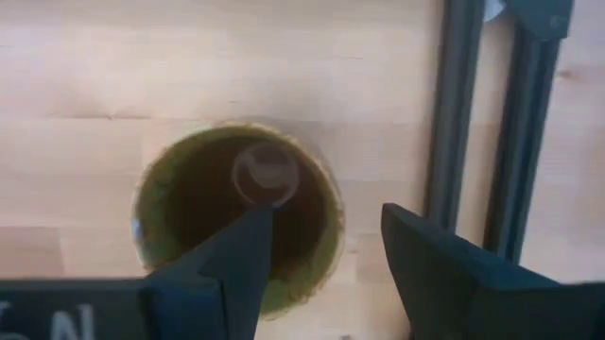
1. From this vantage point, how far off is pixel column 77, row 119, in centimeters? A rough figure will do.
25
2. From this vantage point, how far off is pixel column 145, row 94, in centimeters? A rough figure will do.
24
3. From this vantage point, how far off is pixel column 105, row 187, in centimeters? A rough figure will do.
26
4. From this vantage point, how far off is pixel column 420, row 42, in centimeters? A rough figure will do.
23
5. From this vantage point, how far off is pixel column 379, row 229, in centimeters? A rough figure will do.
26
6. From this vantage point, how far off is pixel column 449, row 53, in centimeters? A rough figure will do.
22
